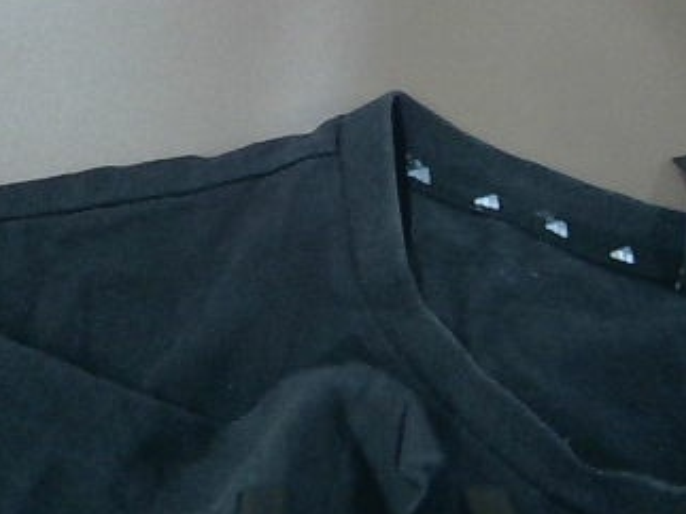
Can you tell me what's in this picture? A dark garment that looks like a T-shirt lies on a plain beige-grey surface, with its neckline and shoulder in view.
Point (466,493) — depth? approximately 0.157 meters
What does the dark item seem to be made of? It seems to be made of soft fabric, perhaps cotton.
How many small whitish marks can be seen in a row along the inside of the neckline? There are four small whitish marks in the row.
In the actual world, the collar at (512,404) is how far from point (83,90)? approximately 0.147 meters
